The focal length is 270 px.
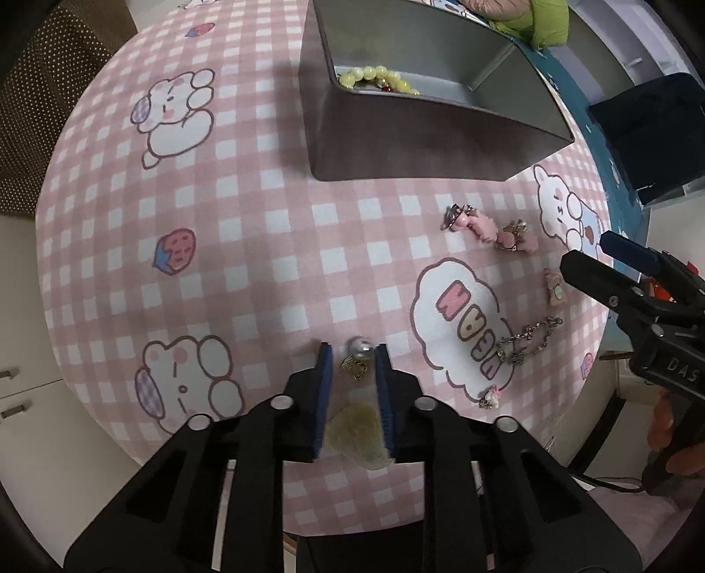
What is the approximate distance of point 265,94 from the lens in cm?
13.0

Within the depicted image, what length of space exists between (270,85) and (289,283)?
12.6cm

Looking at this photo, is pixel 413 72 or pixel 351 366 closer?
pixel 351 366

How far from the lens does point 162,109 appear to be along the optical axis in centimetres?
11.4

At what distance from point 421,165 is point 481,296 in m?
0.084

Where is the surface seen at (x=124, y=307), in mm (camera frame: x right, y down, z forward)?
(-120, 12, 104)

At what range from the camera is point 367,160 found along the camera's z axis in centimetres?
11.9

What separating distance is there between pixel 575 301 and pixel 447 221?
0.491 feet

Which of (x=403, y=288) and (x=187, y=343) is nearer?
(x=187, y=343)

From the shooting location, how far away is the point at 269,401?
76 millimetres

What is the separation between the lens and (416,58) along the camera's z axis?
0.449 ft

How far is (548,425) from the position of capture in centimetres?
16.2

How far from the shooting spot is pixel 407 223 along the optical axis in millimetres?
143

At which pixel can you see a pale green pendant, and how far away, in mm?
[357, 429], 124 mm

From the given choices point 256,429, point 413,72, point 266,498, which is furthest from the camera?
point 413,72

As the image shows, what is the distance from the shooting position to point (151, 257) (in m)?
0.110

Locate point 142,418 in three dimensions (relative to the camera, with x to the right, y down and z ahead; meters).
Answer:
(-0.114, 0.073, 0.100)

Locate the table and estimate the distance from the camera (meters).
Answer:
(247, 247), 0.122 meters

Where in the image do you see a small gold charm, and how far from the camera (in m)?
(355, 363), 0.129 m

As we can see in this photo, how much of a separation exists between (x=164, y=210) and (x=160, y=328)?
61mm
